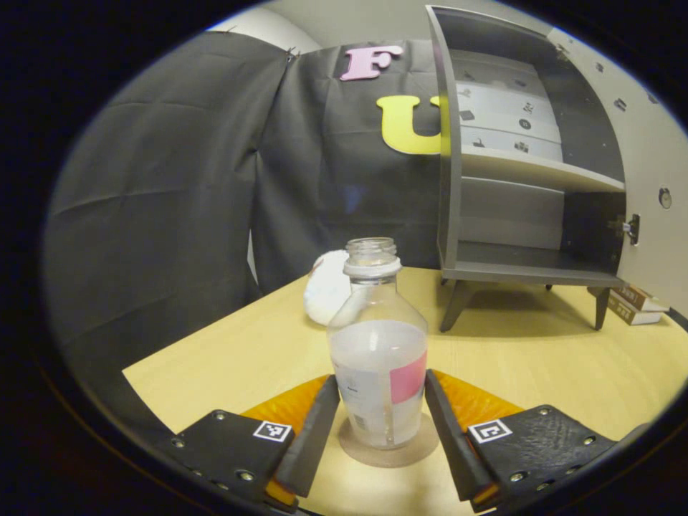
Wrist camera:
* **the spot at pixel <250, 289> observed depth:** 998 mm
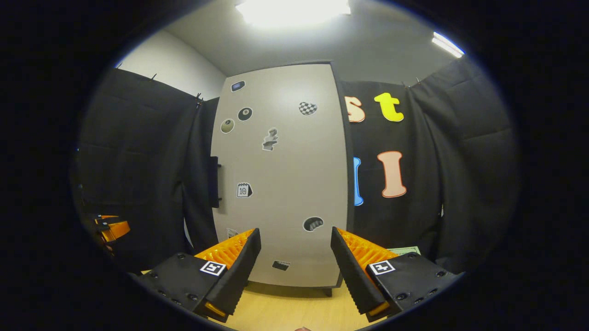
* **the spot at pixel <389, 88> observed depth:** 722 mm
